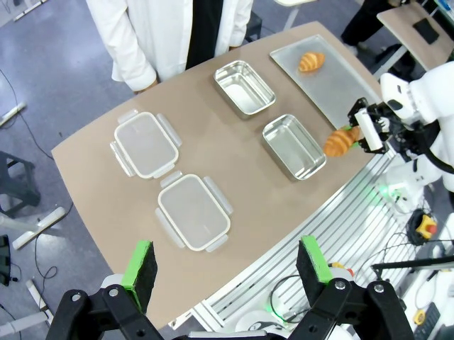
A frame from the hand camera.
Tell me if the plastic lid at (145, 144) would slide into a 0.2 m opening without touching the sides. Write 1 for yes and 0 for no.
1
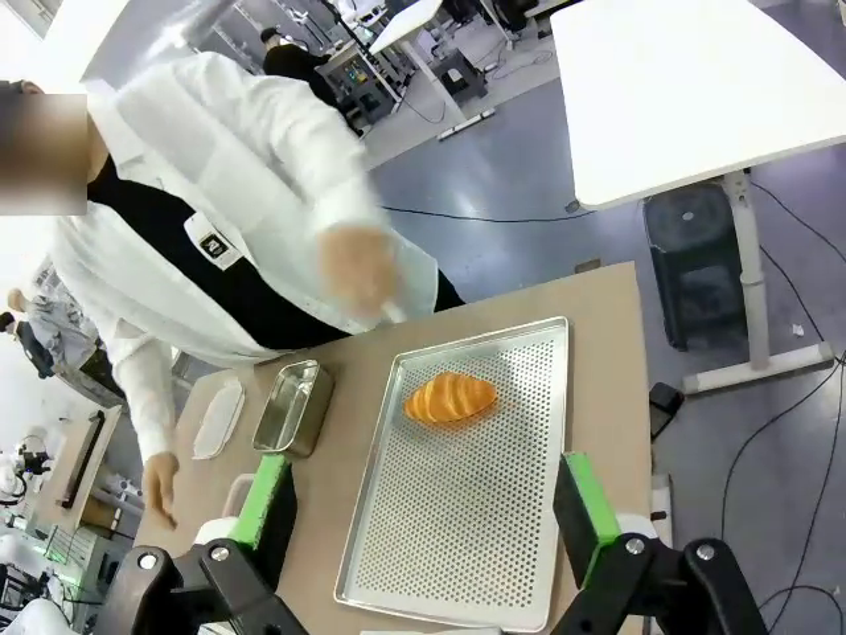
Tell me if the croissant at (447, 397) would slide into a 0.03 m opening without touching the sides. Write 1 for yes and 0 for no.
0
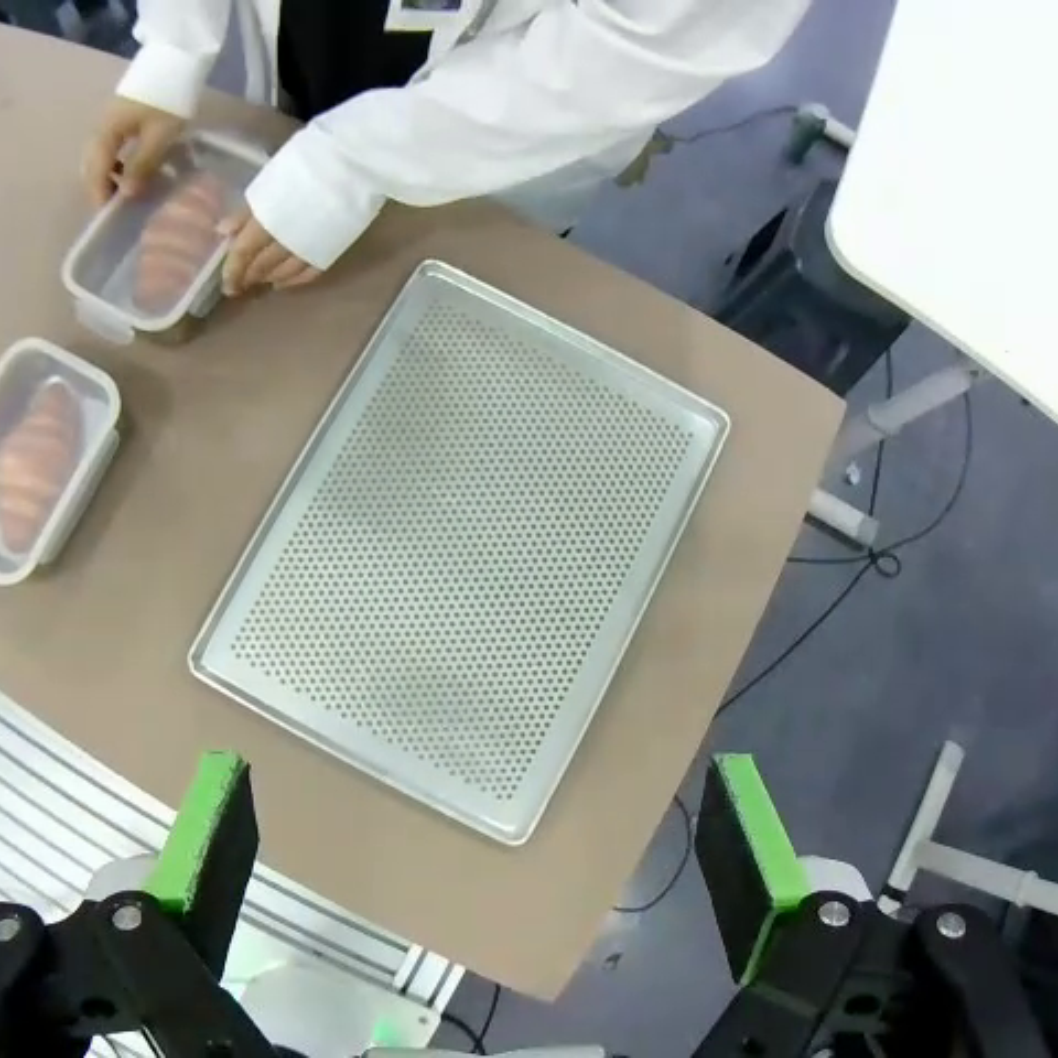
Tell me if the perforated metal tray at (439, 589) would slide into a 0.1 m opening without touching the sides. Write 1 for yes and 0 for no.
0
